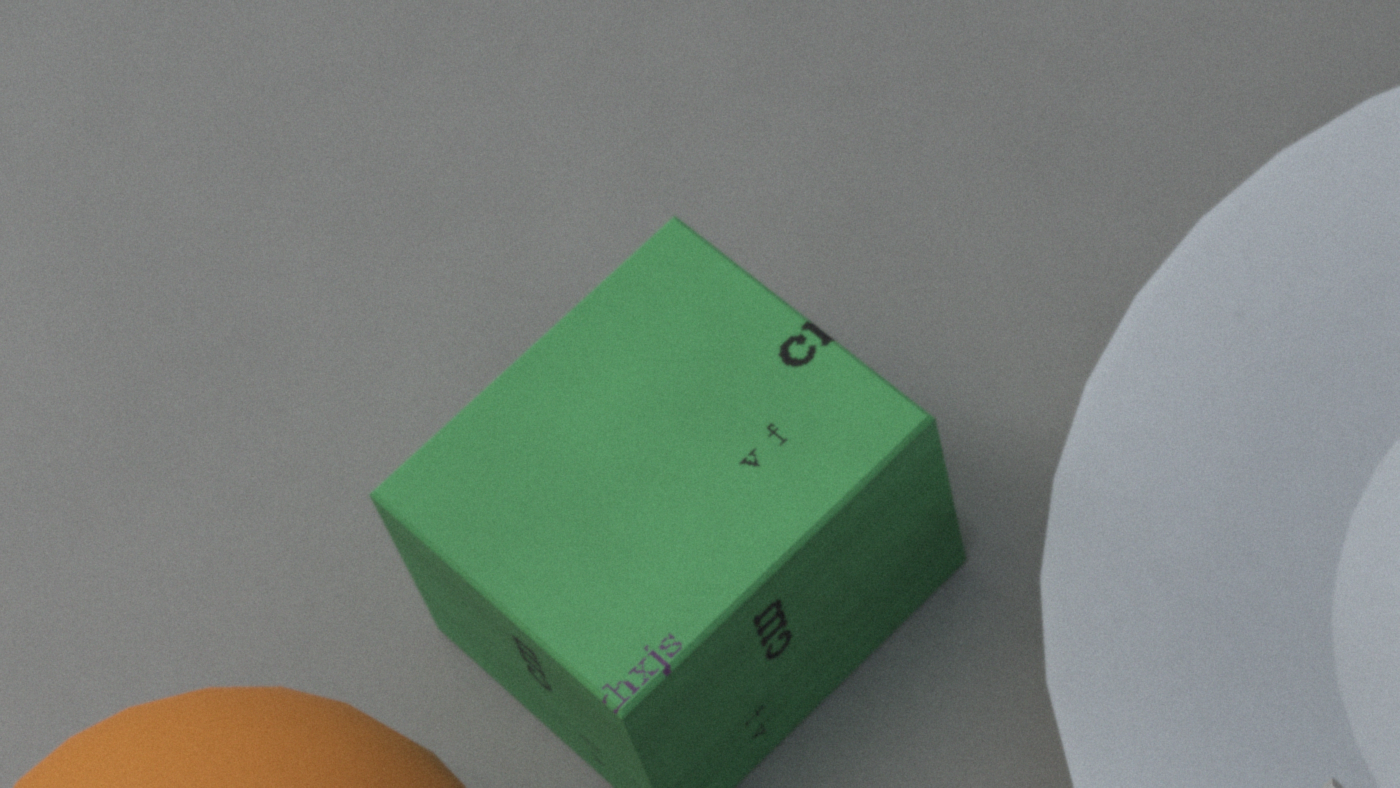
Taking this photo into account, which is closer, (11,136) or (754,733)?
(754,733)

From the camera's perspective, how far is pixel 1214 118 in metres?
0.563

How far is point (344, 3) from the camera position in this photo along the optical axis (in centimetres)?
60.5

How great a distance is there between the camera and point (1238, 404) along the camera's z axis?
521 mm

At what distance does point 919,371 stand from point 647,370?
6.2cm

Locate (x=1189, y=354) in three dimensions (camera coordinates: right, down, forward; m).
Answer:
(0.074, -0.006, 0.522)

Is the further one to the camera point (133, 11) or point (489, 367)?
point (133, 11)

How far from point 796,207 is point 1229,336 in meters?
0.081

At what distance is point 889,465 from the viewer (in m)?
0.490

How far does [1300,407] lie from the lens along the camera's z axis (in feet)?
1.713

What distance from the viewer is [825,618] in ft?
1.654

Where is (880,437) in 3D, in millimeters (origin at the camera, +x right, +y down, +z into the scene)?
(26, 6, 491)

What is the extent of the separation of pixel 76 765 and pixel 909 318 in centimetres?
16.2

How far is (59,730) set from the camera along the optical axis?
0.541 m

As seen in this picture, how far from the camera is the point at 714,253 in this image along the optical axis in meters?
0.511

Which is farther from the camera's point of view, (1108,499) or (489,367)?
(489,367)

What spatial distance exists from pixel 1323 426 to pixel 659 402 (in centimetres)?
10.2

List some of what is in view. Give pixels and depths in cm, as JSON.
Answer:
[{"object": "box", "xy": [677, 519], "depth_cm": 48.9}]
